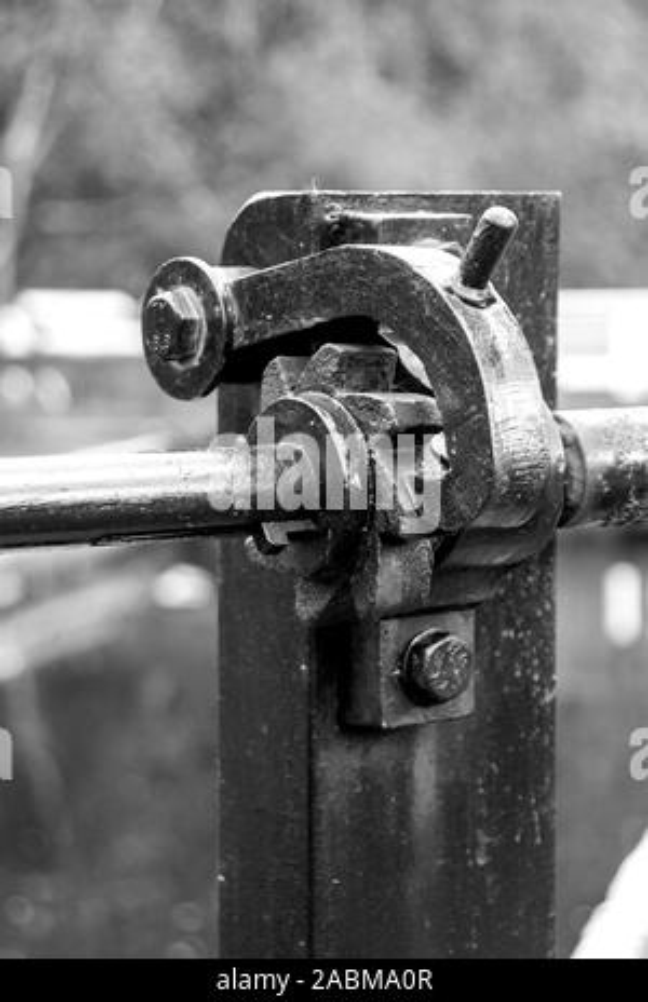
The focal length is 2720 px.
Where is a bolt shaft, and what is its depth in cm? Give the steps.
Pixel: (487, 247)
Opposite edges: (467, 288), (504, 208)
Span in the image = sqrt((504 - 467)^2 + (288 - 208)^2) = 88 px
Physical span: about 3.4 cm
Distance = focal length * physical span / span in the image = 2720 * 3.4 / 88 = 105.1 cm
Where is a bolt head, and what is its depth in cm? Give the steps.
Pixel: (173, 325)
Opposite edges: (173, 361), (178, 288)
Span in the image = sqrt((178 - 173)^2 + (361 - 288)^2) = 73 px
Physical span: about 3.1 cm
Distance = focal length * physical span / span in the image = 2720 * 3.1 / 73 = 115.5 cm
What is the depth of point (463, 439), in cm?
104.8
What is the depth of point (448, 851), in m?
1.189
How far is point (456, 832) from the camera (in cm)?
119.1
